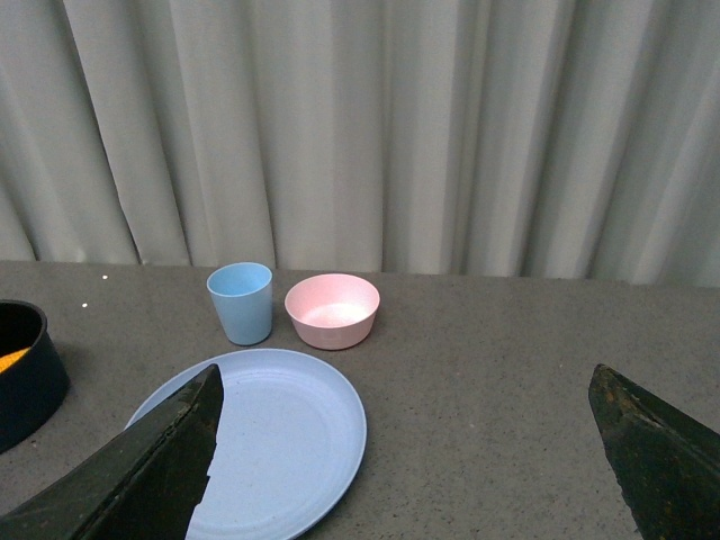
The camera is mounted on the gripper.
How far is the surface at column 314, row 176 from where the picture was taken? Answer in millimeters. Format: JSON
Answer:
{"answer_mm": 647}
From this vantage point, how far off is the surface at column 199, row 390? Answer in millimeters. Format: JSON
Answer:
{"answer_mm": 87}
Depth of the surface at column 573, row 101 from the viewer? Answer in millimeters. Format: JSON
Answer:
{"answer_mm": 603}
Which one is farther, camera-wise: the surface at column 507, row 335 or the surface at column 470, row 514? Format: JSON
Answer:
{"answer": "surface at column 507, row 335"}
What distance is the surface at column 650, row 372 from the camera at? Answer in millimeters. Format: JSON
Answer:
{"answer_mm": 513}
